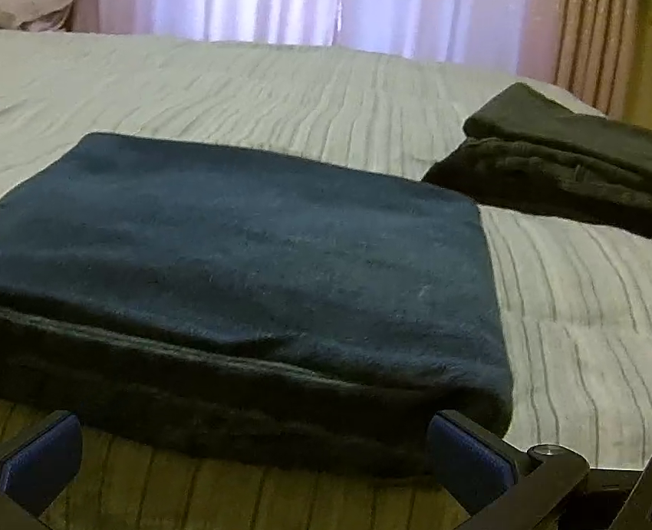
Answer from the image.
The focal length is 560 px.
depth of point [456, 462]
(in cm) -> 11.0
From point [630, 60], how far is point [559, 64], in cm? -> 30.3
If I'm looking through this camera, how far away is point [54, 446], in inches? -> 3.8
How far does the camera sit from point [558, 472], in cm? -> 8.3
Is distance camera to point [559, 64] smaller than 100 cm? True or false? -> false
